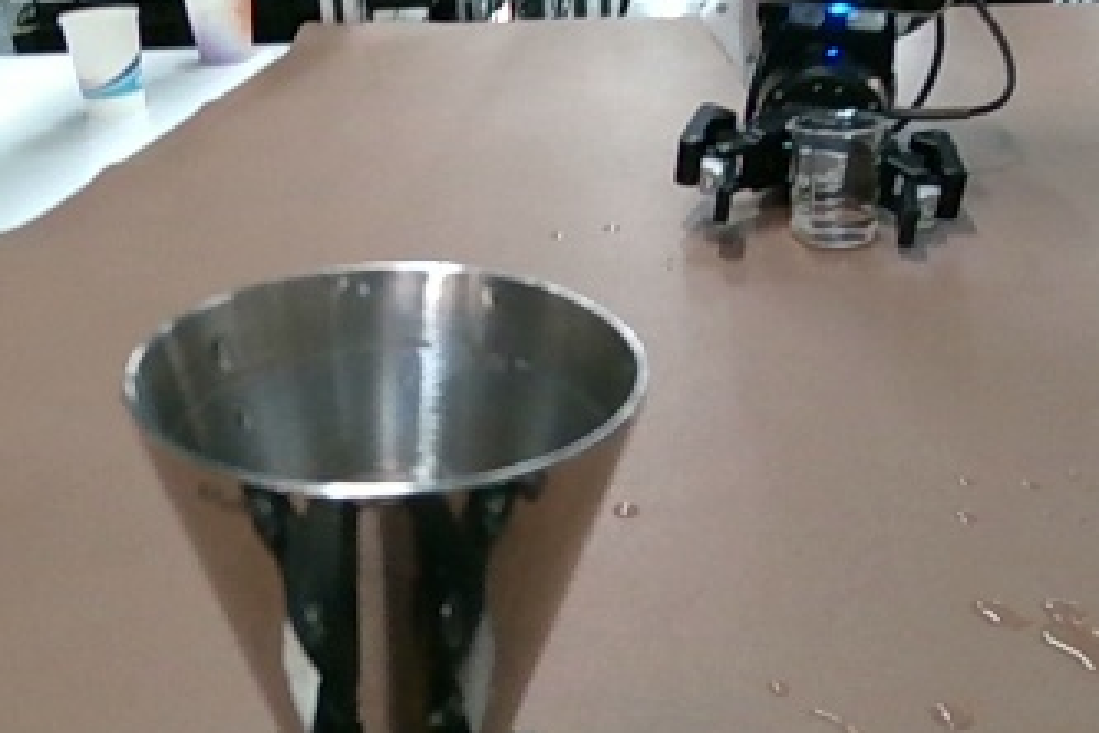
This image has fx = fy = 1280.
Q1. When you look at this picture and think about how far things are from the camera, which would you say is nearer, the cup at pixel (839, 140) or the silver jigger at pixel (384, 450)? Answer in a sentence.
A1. Of the cup at pixel (839, 140) and the silver jigger at pixel (384, 450), the one in front from the camera's view is the silver jigger.

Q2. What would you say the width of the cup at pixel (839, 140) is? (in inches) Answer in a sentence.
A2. The physical width of the cup at pixel (839, 140) comes out to 1.7 inches.

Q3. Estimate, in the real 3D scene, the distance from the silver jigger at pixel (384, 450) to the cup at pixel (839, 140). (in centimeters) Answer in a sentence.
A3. Measured point to point, the silver jigger at pixel (384, 450) and the cup at pixel (839, 140) are 55.3 centimeters apart.

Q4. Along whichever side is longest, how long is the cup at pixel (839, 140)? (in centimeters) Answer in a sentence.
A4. The maximum extent of the cup at pixel (839, 140) is roughly 6.9 centimeters.

